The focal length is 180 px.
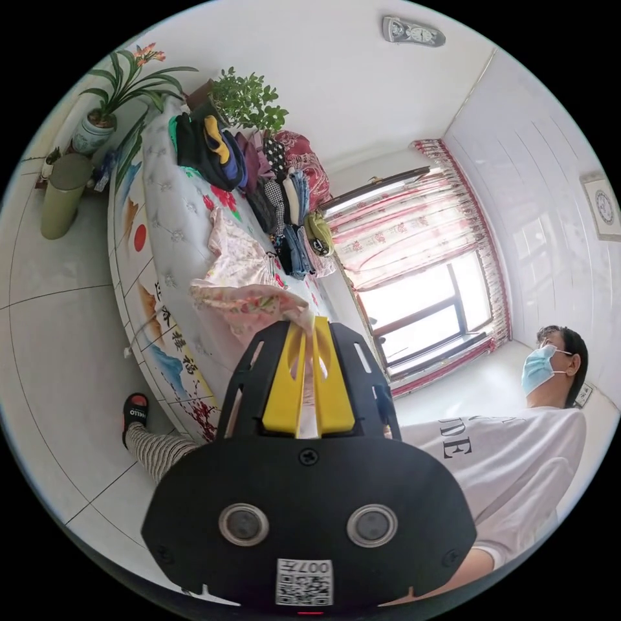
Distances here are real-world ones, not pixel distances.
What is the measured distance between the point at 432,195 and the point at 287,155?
6.276 feet

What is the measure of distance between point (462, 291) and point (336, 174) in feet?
7.938

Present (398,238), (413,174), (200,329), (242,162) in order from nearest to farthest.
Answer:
1. (200,329)
2. (242,162)
3. (413,174)
4. (398,238)

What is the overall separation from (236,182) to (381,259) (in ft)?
6.391

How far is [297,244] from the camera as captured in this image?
1063 millimetres

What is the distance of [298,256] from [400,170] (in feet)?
6.803

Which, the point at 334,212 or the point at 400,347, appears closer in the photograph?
the point at 334,212

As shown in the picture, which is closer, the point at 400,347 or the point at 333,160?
the point at 333,160

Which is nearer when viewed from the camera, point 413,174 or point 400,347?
point 413,174

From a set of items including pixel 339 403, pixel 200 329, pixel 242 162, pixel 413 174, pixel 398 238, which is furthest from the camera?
pixel 398 238

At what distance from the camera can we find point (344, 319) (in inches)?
89.90

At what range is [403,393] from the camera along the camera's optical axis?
220.3 cm

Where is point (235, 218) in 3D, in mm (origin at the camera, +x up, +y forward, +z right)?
(417, 681, -327)

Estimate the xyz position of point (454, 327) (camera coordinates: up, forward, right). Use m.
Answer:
(-0.195, 2.335, 2.243)

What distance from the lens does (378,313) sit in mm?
2458

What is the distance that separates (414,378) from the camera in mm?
2178

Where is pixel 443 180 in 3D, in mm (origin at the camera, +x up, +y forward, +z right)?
(1840, 1664, 1798)

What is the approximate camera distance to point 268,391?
0.071m

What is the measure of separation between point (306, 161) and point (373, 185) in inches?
32.87

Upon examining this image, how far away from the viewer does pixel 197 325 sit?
0.373 m

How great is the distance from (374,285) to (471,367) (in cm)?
193.6

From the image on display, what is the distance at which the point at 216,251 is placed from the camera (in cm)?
44.9

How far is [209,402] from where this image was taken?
1.390ft
